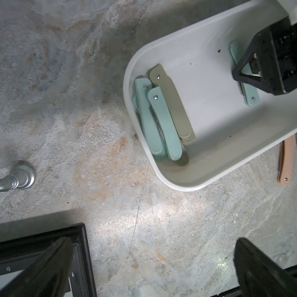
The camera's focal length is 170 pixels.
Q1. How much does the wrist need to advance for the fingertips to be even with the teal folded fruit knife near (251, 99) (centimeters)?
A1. 21.5 cm along the approach axis.

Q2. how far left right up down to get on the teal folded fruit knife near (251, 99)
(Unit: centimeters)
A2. Go 16.4 cm right and 3.8 cm up.

